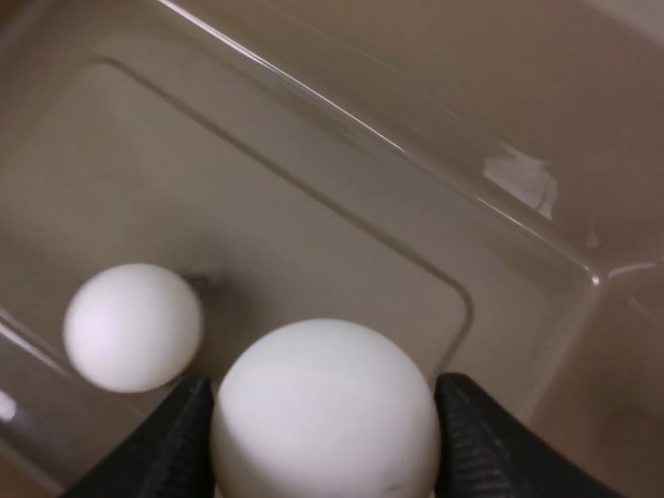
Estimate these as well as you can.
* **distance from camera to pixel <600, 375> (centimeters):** 20.6
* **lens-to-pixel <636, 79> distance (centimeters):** 16.9
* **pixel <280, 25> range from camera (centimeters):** 23.6
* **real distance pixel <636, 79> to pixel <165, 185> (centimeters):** 15.3
